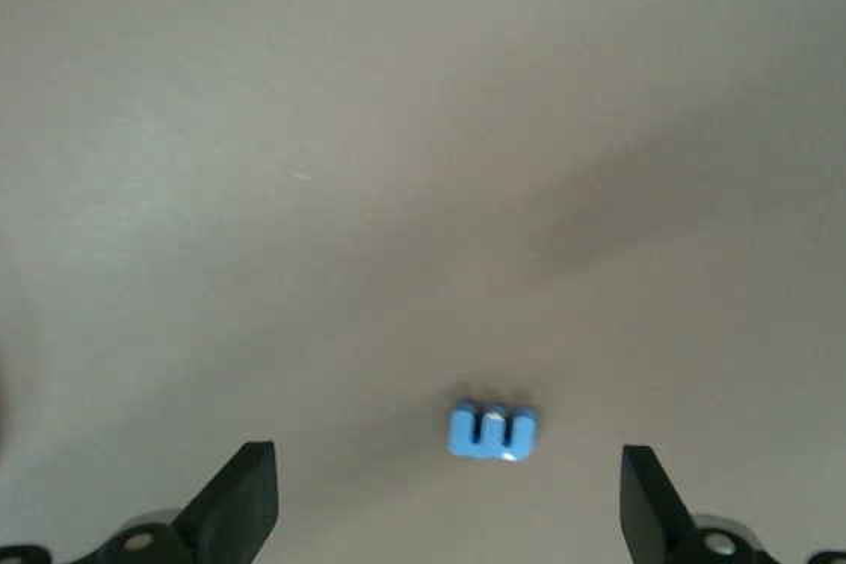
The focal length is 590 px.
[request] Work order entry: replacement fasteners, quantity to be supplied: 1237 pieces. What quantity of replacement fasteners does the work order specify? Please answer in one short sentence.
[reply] The work order specifies 1237 pieces.
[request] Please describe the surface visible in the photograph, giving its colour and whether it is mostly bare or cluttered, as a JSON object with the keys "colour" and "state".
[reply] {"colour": "greyish beige", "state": "mostly bare"}
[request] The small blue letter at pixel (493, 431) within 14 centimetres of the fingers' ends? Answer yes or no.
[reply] yes
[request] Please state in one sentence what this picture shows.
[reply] The picture shows a small blue object shaped like a letter "m" or "w" lying on a plain surface, with two dark gripper fingers visible at the lower edge.
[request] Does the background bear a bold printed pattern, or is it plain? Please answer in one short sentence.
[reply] The background is plain, with only soft shadows and a few faint marks.
